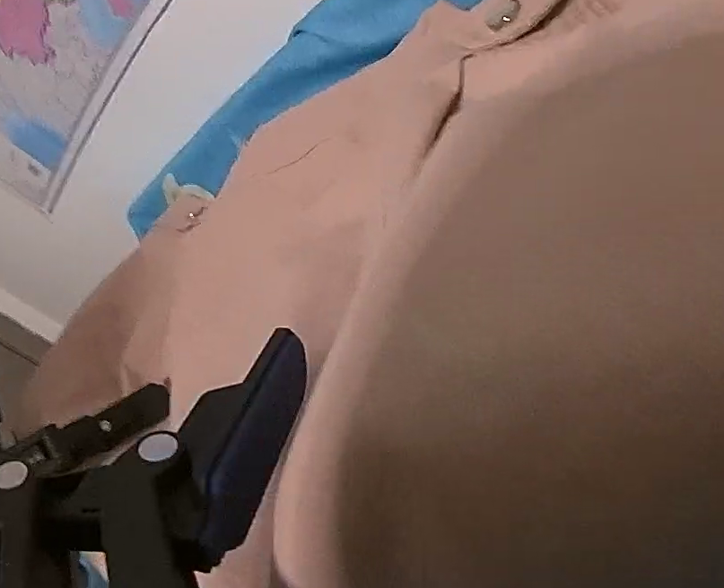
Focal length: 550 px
(1) How much is the distance from point (36, 108) to point (127, 47)?
Options: 0.309 metres | 0.214 metres
Solution: 0.214 metres
(2) Please report the distance between the lens and point (193, 482).
Options: 0.036 metres | 0.076 metres
Solution: 0.076 metres
(3) distance camera point (119, 73)
Options: 0.454 metres | 0.223 metres | 0.318 metres | 0.156 metres
Solution: 0.454 metres
